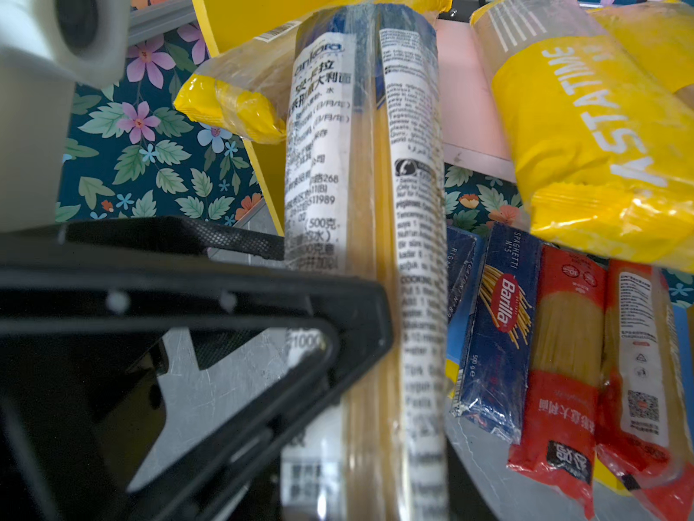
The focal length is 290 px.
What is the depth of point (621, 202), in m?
0.10
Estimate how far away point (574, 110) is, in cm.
12.9
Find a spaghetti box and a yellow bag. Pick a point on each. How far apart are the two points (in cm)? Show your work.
Spaghetti box: at (491, 386), depth ≈ 30.1 cm
Yellow bag: at (636, 187), depth ≈ 10.1 cm
Difference in the image plane ≈ 15.7 cm
Depth difference = 30.1 - 10.1 = 20.0 cm
Total distance = √(difference in the image plane² + depth difference²) = √(15.7² + 20.0²) = 25.4 cm
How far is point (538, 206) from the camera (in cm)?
11.5
